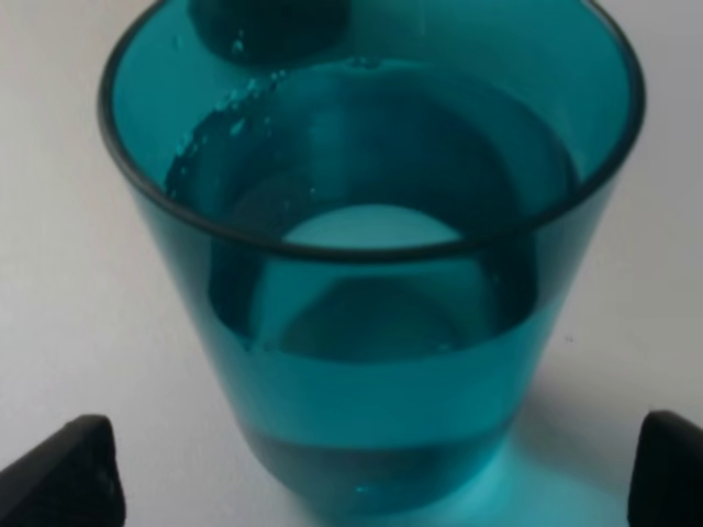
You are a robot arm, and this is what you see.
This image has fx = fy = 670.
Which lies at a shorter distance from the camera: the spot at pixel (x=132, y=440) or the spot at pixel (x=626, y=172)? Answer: Pretty sure it's the spot at pixel (x=132, y=440).
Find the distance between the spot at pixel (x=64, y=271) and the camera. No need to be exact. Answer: 20cm from the camera.
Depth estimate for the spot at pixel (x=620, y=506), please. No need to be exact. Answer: Around 16cm.
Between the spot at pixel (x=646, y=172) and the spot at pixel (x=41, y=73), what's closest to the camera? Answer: the spot at pixel (x=646, y=172)
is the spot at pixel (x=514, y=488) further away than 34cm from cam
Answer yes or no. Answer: no
